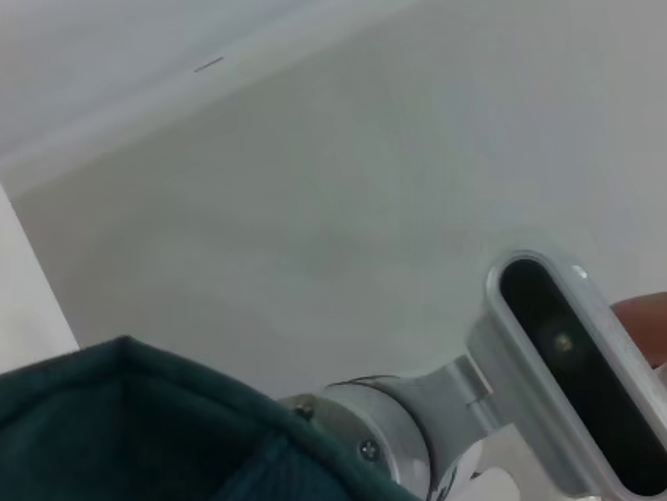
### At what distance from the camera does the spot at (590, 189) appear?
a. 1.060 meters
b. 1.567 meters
b. 1.567 meters

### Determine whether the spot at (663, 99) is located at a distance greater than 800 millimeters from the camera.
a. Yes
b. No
a. Yes

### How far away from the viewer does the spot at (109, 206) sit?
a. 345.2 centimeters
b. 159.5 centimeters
b. 159.5 centimeters

